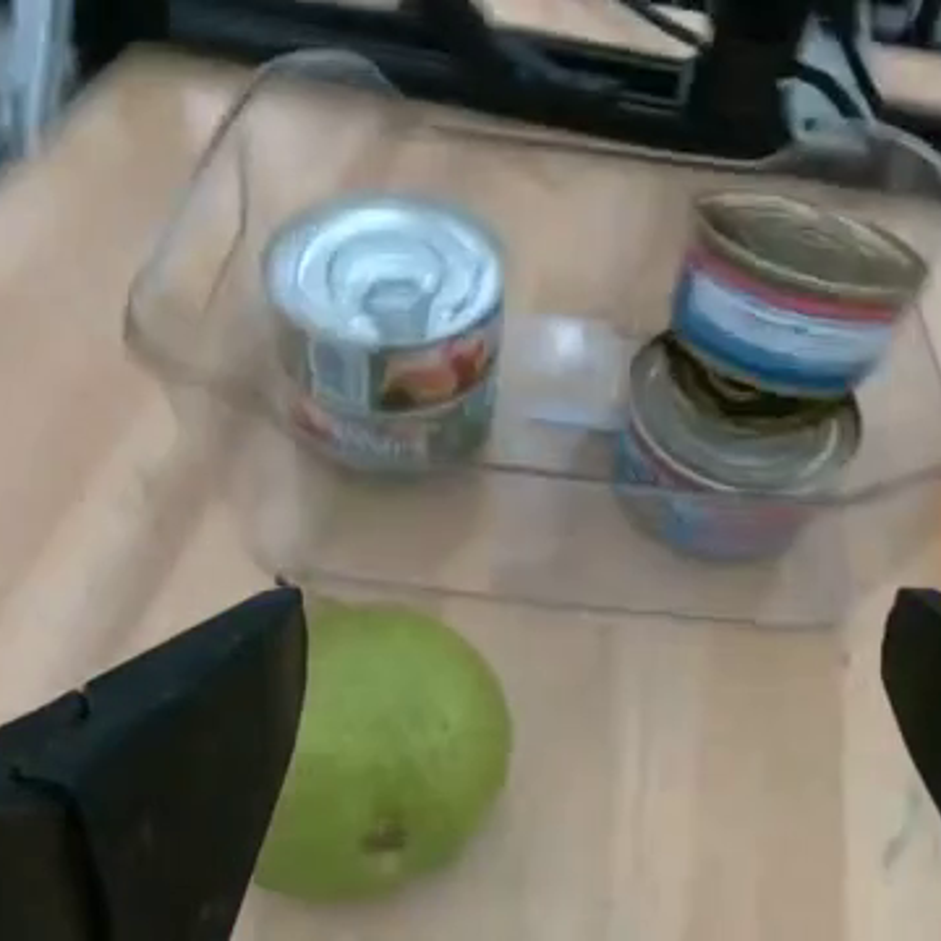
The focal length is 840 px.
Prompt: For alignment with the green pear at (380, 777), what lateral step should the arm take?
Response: Left 4.1 centimeters.

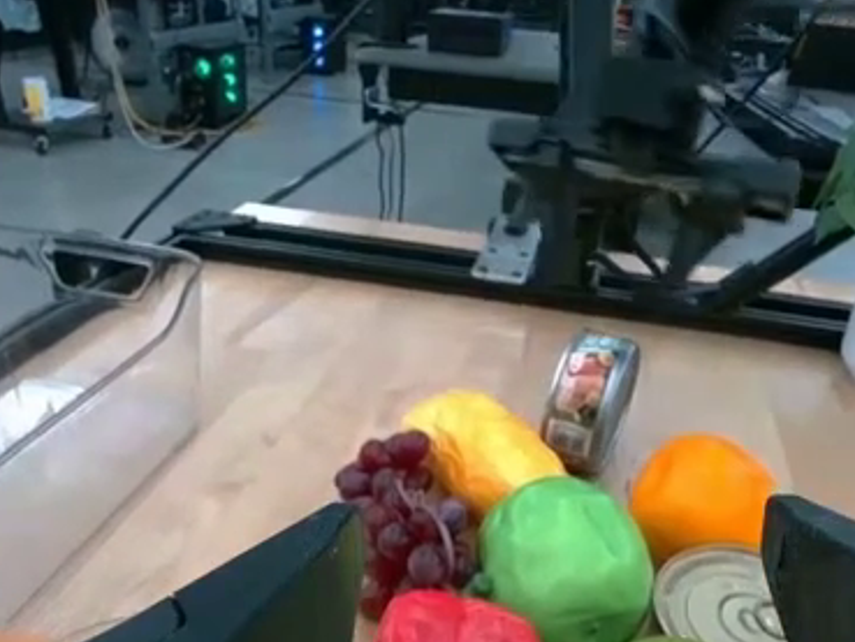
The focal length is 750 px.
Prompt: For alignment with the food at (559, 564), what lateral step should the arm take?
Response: Right 1.7 centimeters.

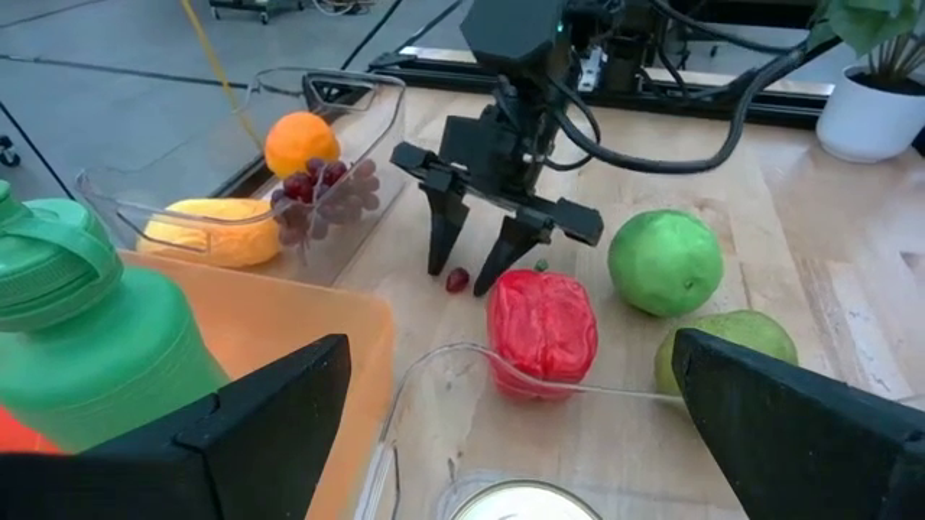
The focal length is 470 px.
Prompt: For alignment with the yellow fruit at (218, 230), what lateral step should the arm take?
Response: Left 18.3 centimeters.

